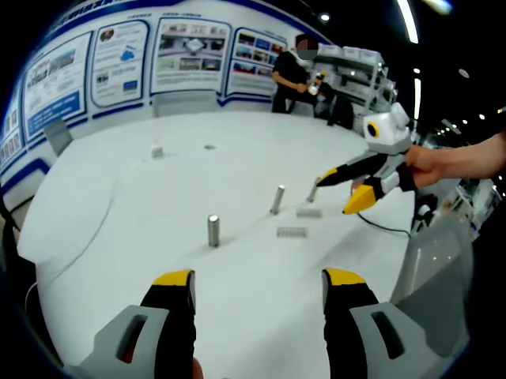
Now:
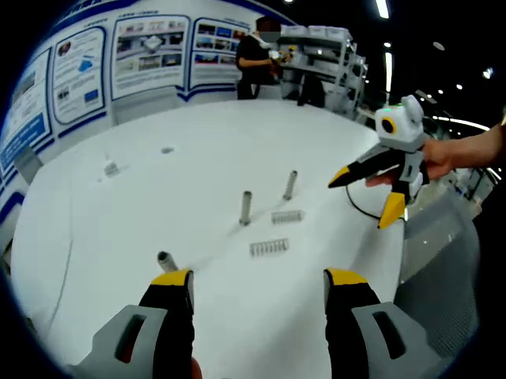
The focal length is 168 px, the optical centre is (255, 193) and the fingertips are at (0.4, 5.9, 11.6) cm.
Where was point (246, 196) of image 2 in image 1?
[279, 191]
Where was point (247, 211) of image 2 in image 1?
[278, 203]
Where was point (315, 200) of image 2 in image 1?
[333, 206]
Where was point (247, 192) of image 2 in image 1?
[279, 188]
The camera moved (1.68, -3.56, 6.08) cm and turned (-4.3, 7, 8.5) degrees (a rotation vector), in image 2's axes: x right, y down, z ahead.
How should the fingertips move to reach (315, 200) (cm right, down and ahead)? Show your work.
In image 1: (333, 206)
Lens distortion: small
Without the rotation = (333, 206) rotated by (4.3, -7, -8.5) degrees = (309, 183)
Shift in y = 183 - 200 = -17 px
Pixels from centre = 183 - 193 = -10 px
Depth = (focal length * move down - pixels from centre * move ahead) / shift = (168 * (-3.56) - (-10) * 6.08) / (-17) = (-598.08 - (-60.8)) / (-17) = -537.28 / (-17) = 31.6 cm
Right of the camera ~ 11.8 cm
Down from the camera ~ 1.3 cm
Offset = (right, down, depth) - fingertips = (11.8, 1.3, 31.6) - (0.4, 5.9, 11.6) = (11.4, -4.6, 20.0) cm
Between the fingers? no
